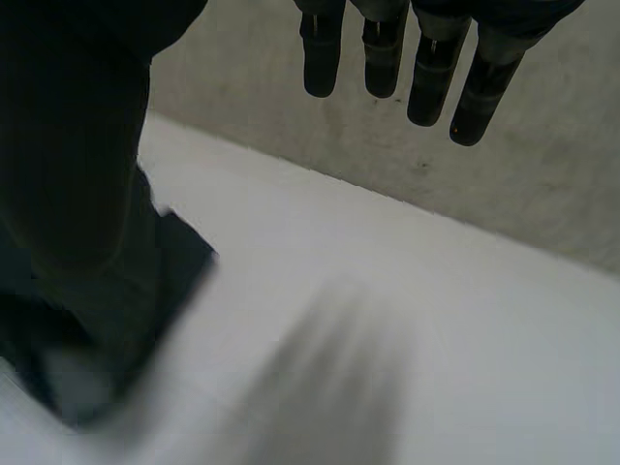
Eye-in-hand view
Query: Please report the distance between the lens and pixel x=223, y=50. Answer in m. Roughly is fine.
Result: The estimated depth of pixel x=223, y=50 from the camera is 0.74 metres.
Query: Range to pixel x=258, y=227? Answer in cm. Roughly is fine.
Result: From the viewpoint of this photo, pixel x=258, y=227 is 54 centimetres away.
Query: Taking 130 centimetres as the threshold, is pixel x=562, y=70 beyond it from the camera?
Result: No
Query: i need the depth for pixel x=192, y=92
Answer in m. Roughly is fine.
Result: The distance from the camera to pixel x=192, y=92 is 0.79 metres.
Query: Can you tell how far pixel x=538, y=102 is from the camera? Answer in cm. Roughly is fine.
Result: Along the camera's viewing axis, pixel x=538, y=102 is 58 centimetres out.
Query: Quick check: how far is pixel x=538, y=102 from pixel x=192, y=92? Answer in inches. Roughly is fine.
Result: The segment joining pixel x=538, y=102 and pixel x=192, y=92 has a length of 25 inches.
